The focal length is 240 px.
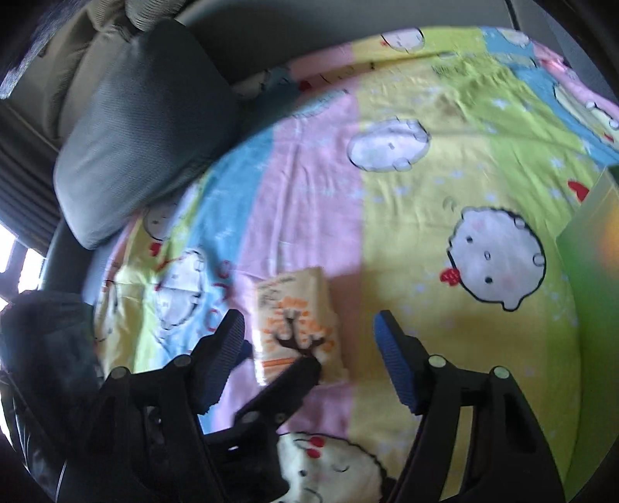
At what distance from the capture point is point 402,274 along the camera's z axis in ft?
0.49

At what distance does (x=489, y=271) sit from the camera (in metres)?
0.12

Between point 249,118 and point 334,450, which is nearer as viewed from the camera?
point 334,450

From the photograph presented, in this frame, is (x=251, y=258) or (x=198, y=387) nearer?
(x=198, y=387)

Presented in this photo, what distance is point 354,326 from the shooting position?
14.9 cm

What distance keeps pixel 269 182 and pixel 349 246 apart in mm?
143

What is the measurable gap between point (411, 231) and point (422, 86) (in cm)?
22.5

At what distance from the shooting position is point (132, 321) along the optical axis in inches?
12.20

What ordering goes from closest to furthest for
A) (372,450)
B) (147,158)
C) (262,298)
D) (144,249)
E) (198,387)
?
(198,387) < (372,450) < (262,298) < (147,158) < (144,249)

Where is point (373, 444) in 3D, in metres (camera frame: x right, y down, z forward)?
(0.038, 0.117, 0.106)

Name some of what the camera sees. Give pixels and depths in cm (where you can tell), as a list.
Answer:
- cartoon-printed sheet (445, 163): 16.6 cm
- grey cushion (143, 132): 28.1 cm
- tissue pack (296, 321): 14.0 cm
- blurred green box (592, 271)

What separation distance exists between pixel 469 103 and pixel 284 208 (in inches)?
9.57

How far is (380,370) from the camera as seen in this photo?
0.421 feet

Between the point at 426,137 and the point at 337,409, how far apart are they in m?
0.24

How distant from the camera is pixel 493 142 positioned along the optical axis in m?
0.15

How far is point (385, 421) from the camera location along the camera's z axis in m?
0.11

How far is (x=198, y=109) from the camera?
0.30m

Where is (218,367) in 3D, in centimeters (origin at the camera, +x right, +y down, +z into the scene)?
(-3.7, 4.6, 8.2)
